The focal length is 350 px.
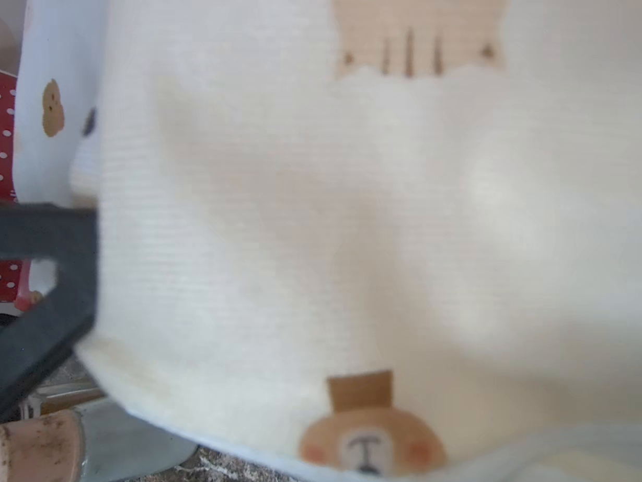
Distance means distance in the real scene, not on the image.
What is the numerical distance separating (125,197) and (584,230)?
8.9cm

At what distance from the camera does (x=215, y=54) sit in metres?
0.076

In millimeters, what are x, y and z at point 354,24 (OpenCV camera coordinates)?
(7, -39, 69)

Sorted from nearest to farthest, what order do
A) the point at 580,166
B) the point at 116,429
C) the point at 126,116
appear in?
1. the point at 580,166
2. the point at 126,116
3. the point at 116,429

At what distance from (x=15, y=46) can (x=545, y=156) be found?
2.753ft

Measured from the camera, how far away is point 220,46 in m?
0.076

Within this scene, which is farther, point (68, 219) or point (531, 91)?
point (68, 219)

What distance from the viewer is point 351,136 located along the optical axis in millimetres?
69

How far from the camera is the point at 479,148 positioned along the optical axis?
6.2cm

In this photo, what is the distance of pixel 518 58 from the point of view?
2.40 inches

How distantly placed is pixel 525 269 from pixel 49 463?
29.4 cm

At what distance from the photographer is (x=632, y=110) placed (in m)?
0.055

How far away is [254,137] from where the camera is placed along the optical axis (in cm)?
7.3

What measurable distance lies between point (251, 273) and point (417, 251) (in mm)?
32

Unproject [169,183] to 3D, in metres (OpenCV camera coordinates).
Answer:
(-0.028, -0.010, 0.076)

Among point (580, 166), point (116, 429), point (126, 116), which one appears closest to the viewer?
point (580, 166)

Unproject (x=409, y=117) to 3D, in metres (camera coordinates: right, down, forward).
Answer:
(0.017, -0.022, 0.066)

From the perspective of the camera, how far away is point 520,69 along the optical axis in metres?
0.061

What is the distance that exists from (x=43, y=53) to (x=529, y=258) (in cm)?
33.0

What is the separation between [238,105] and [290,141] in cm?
1.2

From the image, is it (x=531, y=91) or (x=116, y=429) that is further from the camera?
(x=116, y=429)

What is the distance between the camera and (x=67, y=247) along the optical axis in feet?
0.286
